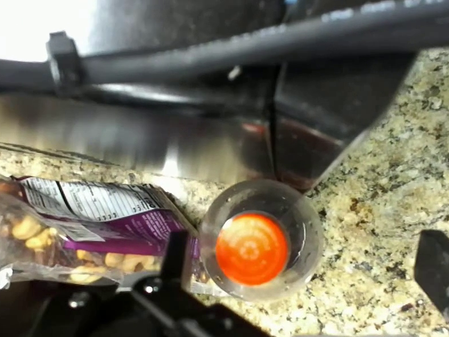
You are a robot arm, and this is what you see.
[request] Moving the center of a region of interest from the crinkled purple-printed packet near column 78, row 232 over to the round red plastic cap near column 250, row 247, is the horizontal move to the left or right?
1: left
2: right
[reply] 2: right
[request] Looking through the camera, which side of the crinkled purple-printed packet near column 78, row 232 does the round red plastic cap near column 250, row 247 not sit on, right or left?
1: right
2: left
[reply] 2: left
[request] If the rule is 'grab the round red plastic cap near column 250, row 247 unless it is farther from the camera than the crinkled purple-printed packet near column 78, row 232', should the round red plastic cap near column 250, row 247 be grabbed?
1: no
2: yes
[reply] 2: yes
